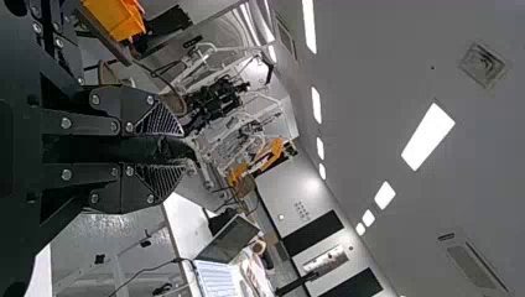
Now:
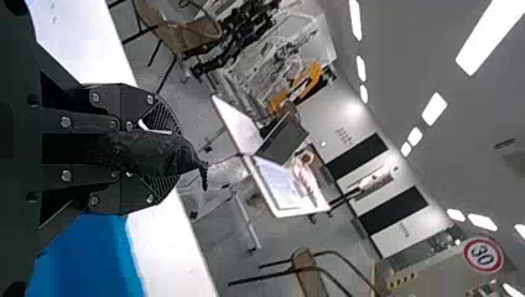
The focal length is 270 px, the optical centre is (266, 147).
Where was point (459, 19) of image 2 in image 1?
[402, 122]
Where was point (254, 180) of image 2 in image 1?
[190, 291]
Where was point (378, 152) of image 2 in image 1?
[334, 230]
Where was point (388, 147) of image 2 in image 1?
[343, 226]
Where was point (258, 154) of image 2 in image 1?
[200, 256]
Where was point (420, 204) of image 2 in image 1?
[374, 289]
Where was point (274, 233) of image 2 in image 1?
out of view
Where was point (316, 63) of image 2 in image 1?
[278, 140]
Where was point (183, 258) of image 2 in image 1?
out of view
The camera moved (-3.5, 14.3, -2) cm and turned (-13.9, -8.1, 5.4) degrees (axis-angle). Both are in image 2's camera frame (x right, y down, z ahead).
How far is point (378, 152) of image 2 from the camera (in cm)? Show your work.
Match in image 1: (334, 230)
Lens distortion: small
Corrected for the turn = (334, 230) rotated by (13.9, 8.1, -5.4) degrees = (377, 156)
Shift in y = 156 - 152 = 4 px, too small to triangulate
Estimated depth ~ 862.0 cm
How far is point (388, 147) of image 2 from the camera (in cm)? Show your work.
Match in image 1: (343, 226)
Lens distortion: small
Corrected for the turn = (343, 226) rotated by (13.9, 8.1, -5.4) degrees = (387, 151)
Shift in y = 151 - 147 = 4 px, too small to triangulate
Estimated depth ~ 854.5 cm
